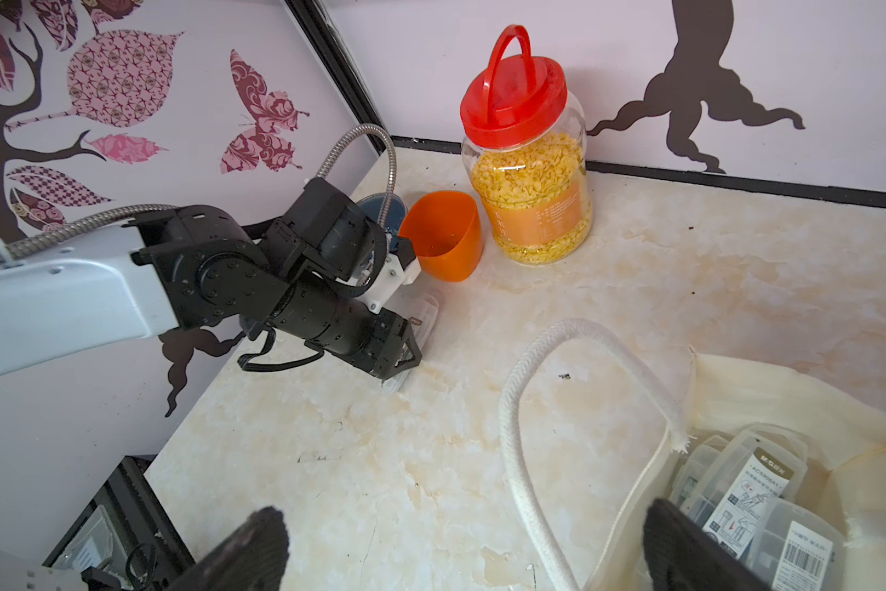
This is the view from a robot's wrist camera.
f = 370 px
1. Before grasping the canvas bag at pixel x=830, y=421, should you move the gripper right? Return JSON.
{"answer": true}
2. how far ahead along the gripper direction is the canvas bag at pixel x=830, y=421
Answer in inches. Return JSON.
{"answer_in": 4.8}
